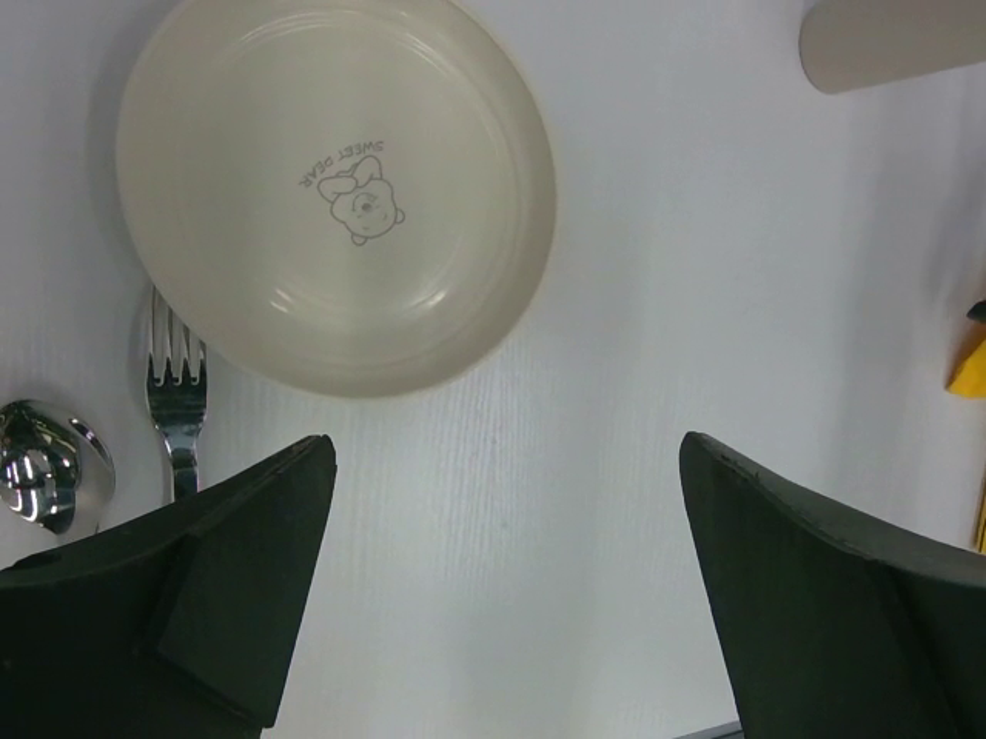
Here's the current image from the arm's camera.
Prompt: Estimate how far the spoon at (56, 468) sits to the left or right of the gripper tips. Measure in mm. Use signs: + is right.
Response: -177

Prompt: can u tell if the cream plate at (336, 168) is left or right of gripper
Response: left

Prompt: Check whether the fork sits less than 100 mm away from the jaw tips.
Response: no

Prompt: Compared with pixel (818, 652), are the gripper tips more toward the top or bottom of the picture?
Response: top

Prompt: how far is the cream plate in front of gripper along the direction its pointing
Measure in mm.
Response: 177

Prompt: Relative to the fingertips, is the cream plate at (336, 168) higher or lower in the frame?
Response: higher

